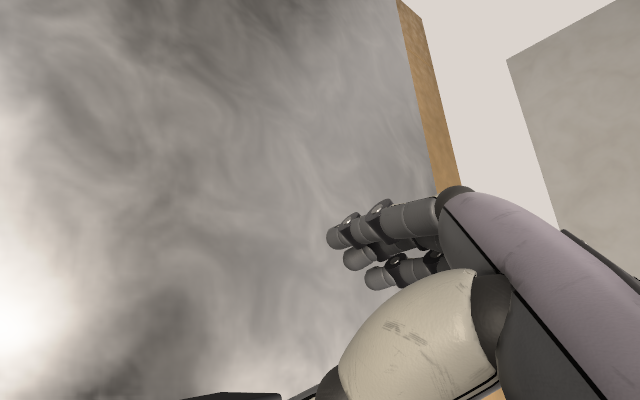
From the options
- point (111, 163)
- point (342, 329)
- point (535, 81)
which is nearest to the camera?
point (111, 163)

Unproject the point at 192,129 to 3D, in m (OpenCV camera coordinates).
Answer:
(-0.079, -0.044, 0.244)

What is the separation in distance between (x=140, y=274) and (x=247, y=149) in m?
0.112

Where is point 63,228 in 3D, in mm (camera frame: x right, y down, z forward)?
(-116, 13, 178)

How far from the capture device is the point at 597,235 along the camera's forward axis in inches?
154.39

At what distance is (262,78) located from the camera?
30.5 cm

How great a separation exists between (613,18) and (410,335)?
546.2 cm

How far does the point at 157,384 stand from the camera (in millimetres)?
185

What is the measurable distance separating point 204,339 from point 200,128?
0.127m

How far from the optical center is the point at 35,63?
191 mm

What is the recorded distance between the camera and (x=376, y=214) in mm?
151

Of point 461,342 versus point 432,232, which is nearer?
point 461,342

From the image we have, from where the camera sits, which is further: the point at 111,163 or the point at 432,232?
the point at 111,163

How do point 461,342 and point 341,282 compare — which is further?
point 341,282

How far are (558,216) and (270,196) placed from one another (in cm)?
470.7

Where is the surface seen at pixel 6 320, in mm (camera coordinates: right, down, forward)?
(-123, 47, 154)

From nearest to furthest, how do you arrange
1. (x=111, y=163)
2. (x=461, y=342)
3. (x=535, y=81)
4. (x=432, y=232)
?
1. (x=461, y=342)
2. (x=432, y=232)
3. (x=111, y=163)
4. (x=535, y=81)

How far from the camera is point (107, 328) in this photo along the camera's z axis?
0.583 ft

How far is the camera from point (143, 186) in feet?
0.690

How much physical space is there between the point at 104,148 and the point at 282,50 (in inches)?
7.24

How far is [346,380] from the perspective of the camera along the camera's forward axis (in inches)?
3.32

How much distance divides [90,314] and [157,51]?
0.159 metres

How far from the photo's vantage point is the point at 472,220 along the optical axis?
3.75 inches
